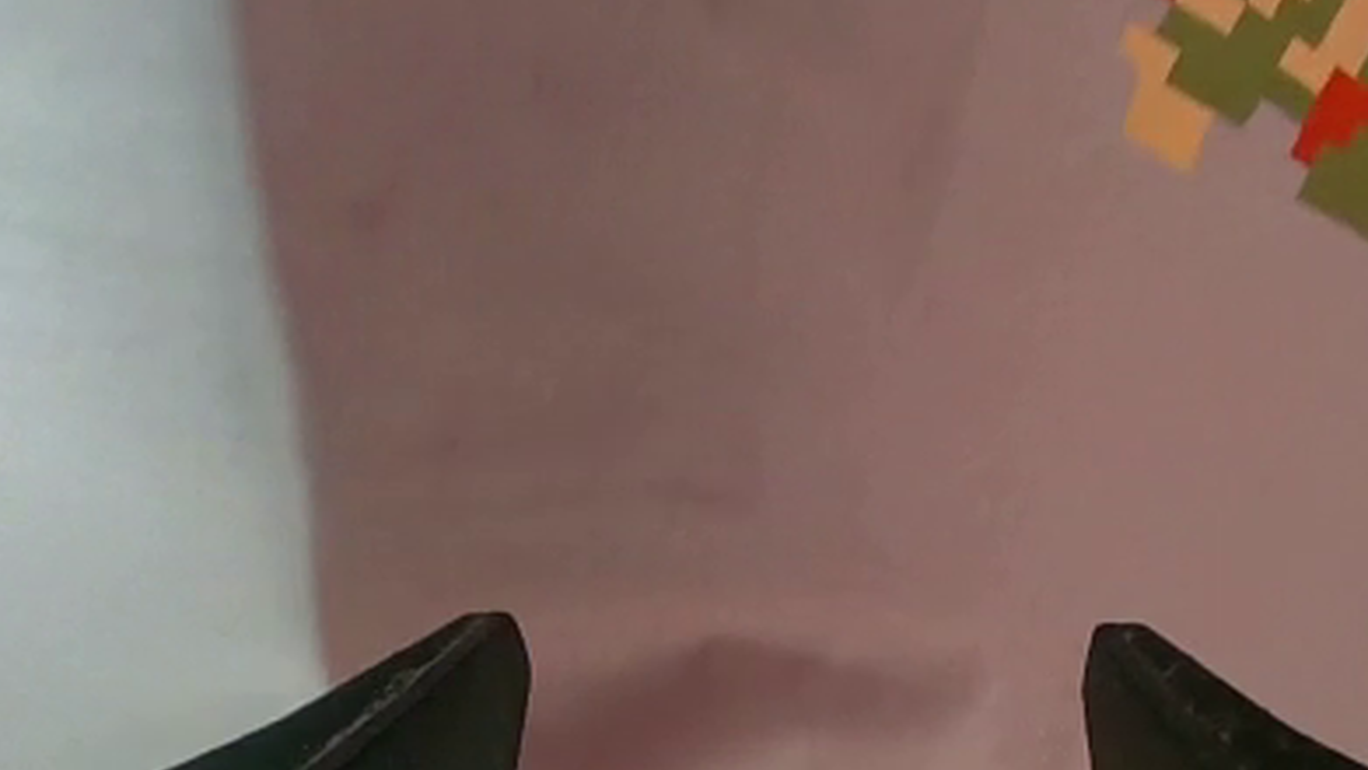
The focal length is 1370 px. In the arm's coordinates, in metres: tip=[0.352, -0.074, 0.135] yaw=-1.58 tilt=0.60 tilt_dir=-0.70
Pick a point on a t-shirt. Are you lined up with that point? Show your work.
T-shirt: at (956, 152)
Going straight down, the gripper lands at: (569, 337)
Error right in the image ≈ 0.075 m
Error up in the image ≈ 0.029 m
Image right, in the arm's axes = (cos(yaw), sin(yaw)) = (cos(-1.58), sin(-1.58)) = (-0.009, -1.000)
Image up, in the arm's axes = (-sin(yaw), cos(yaw)) = (1.000, -0.009)
Move = error right · image right + error up · image up = 0.075 · (-0.009, -1.000) + 0.029 · (1.000, -0.009) = (0.028, -0.075) m
Goal = tip + move = (0.352, -0.074) + (0.028, -0.075) = (0.380, -0.149) m
Distance to move = √(0.028² + (-0.075)²) = 0.080 m
Lined up (within 0.02 m)? 0.080 ≥ 0.02, so no
